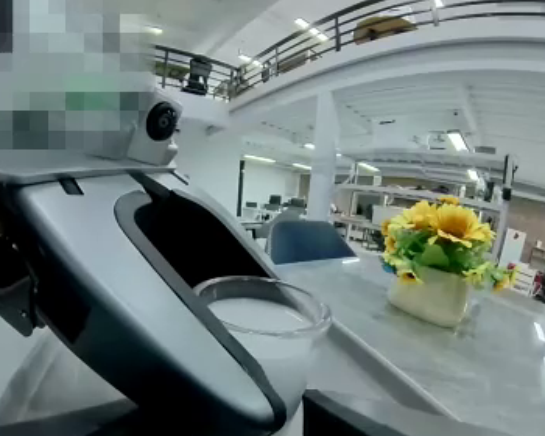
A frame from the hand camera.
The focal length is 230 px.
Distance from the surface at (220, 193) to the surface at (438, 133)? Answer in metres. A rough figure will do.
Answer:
Approximately 4.59 metres.
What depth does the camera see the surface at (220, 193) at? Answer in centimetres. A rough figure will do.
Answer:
Approximately 574 centimetres.
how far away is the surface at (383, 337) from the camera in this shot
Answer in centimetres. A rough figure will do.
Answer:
Approximately 25 centimetres.
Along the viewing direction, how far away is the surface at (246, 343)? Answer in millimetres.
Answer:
Approximately 82 millimetres.
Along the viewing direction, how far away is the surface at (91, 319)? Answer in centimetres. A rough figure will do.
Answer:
Approximately 5 centimetres.
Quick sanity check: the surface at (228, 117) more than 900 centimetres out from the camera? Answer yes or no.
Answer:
No.
